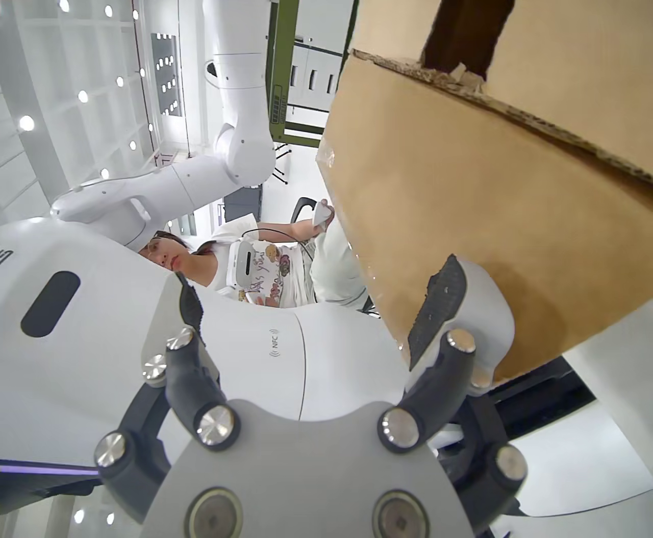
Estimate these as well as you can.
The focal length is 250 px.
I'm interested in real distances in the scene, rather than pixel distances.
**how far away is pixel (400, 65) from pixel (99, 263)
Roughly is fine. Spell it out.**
Thirty-four centimetres.

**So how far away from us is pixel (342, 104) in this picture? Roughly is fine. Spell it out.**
Twenty-five centimetres.

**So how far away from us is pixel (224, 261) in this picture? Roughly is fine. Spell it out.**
Eighty centimetres.

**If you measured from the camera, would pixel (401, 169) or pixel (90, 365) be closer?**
Pixel (401, 169).

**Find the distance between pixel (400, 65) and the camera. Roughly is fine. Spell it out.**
Sixteen centimetres.

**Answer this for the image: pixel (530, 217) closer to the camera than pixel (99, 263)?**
Yes.

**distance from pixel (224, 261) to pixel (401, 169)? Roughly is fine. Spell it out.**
Seventy-three centimetres.

